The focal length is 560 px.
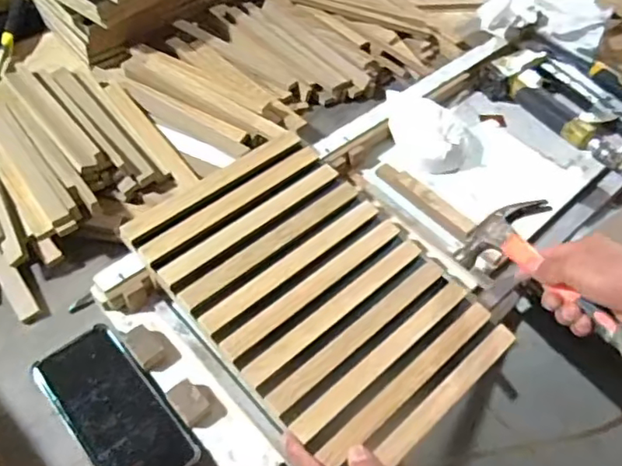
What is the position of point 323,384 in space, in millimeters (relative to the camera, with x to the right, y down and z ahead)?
(12, 140, 516)

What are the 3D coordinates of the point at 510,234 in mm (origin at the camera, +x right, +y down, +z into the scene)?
(198, 1, 566)

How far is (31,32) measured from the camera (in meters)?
0.875

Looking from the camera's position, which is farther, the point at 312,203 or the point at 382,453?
the point at 312,203

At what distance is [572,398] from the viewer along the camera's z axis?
1424 mm

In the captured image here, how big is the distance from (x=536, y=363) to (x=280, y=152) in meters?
1.113

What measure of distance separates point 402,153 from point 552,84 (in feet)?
0.900

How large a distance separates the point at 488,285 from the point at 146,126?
0.450 meters

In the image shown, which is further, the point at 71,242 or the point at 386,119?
the point at 386,119

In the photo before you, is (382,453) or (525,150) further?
(525,150)

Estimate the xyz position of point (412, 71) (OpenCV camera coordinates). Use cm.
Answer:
(15.1, -24.1, 84.9)

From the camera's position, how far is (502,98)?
31.79 inches

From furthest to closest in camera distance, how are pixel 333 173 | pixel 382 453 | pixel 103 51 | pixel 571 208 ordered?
pixel 103 51, pixel 571 208, pixel 333 173, pixel 382 453

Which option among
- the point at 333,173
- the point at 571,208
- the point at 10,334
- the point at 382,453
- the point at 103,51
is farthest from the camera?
the point at 103,51

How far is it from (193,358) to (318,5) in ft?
1.991

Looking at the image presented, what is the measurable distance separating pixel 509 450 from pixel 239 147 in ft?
3.290

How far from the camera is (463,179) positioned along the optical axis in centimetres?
71.9

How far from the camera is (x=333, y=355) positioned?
1.740 feet

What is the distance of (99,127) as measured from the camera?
66.8 centimetres

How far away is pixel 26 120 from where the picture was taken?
0.674 meters

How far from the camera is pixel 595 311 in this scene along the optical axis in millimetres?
487

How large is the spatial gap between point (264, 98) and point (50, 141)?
0.271m

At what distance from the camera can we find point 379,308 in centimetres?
56.8
